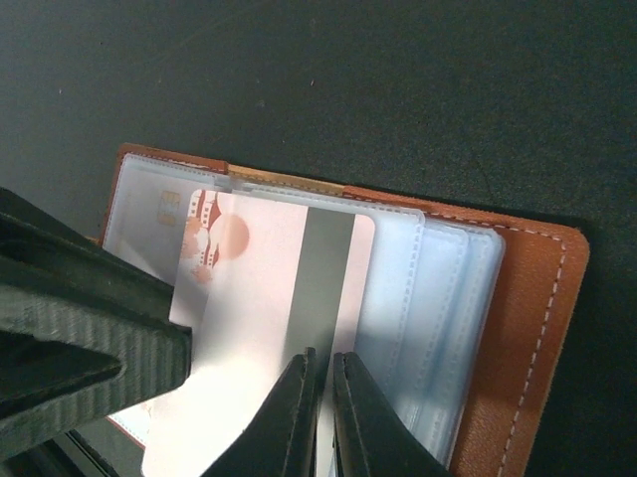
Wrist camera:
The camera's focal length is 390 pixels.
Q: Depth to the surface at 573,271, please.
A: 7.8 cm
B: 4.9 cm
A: A
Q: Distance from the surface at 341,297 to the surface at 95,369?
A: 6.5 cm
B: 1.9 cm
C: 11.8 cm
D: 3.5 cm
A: A
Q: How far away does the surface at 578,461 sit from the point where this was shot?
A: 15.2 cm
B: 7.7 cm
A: B
